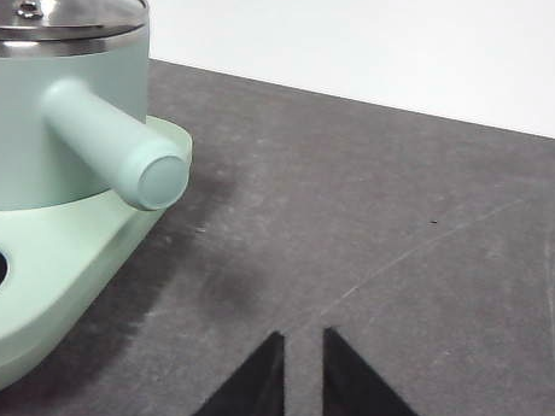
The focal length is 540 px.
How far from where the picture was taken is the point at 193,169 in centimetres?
48.2

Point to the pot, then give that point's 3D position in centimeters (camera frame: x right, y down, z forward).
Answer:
[16,126], at (-12.4, -3.9, 26.6)

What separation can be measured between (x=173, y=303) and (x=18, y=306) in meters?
0.107

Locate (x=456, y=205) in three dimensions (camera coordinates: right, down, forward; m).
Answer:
(0.163, -0.002, 0.489)

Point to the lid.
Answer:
[21, 6]

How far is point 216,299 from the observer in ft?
1.096

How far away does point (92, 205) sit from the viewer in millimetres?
302

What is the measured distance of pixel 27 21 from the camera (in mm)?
253

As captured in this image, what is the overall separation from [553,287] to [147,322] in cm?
28.8

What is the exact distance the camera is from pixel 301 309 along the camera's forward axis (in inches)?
13.24

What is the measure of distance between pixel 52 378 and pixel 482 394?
0.732ft

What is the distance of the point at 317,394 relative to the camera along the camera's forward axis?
27.9 centimetres

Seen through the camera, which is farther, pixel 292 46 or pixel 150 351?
pixel 292 46

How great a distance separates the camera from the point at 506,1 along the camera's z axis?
0.629 m

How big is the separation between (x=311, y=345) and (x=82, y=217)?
0.144m

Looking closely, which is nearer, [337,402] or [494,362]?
[337,402]

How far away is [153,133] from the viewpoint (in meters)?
0.231

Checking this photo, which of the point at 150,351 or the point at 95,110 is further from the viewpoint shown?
the point at 150,351

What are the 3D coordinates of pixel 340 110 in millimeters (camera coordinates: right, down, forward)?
(79, -122, 678)
